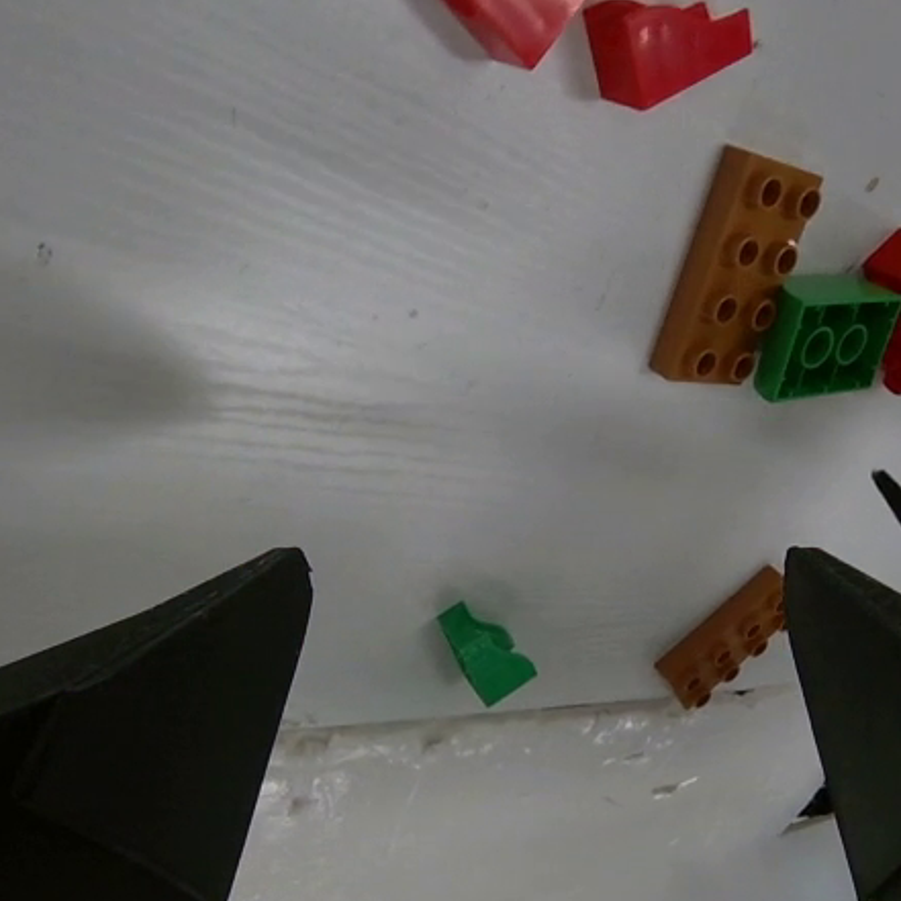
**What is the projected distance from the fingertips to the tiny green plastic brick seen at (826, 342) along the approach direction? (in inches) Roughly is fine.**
4 in.

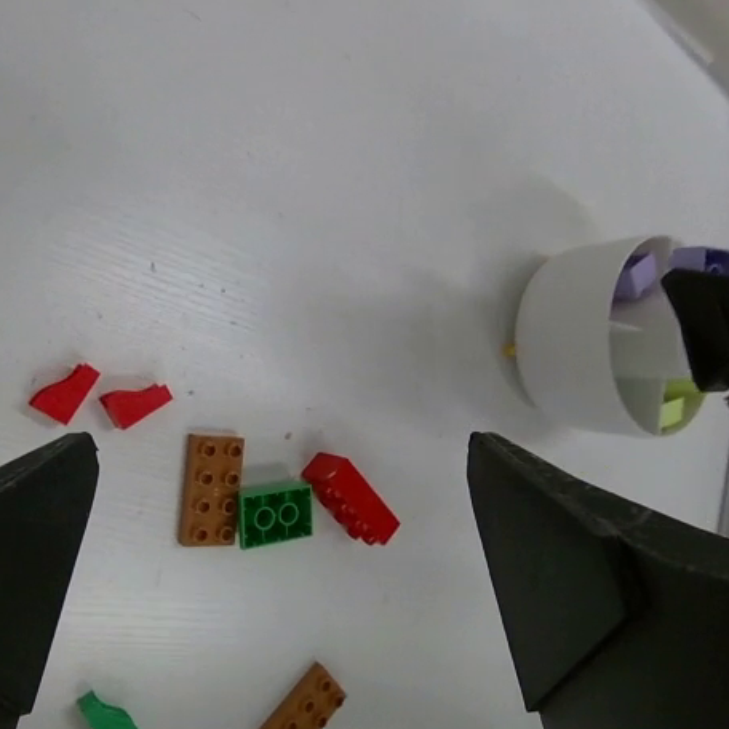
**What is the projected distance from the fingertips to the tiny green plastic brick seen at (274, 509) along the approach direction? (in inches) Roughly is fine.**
4 in.

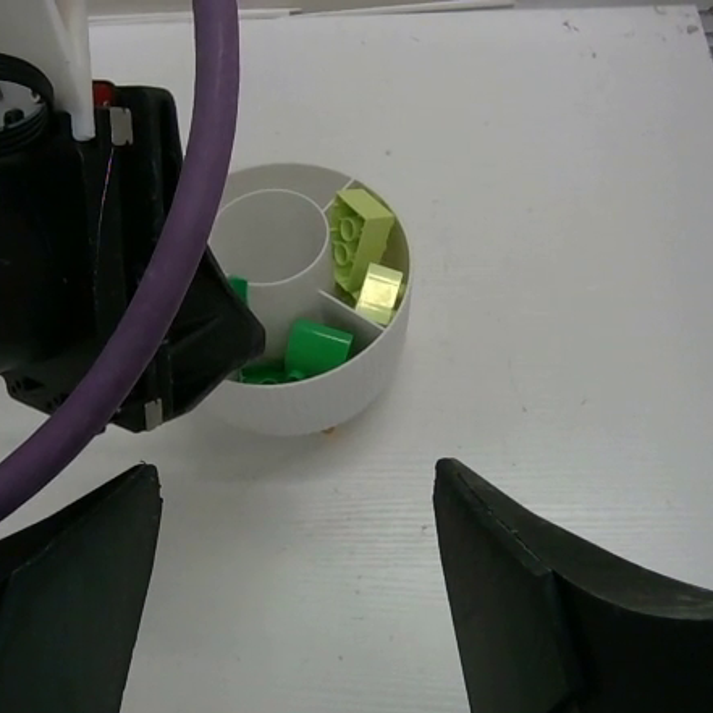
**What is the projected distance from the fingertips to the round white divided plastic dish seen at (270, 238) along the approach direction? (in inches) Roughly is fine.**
8 in.

